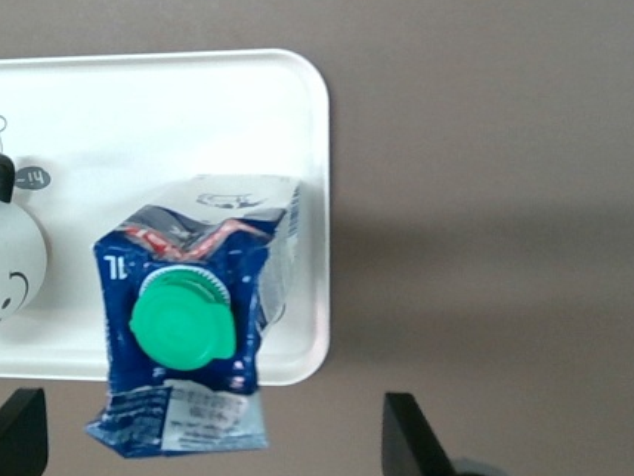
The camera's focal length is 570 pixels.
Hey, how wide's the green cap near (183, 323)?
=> roughly 0.031 m
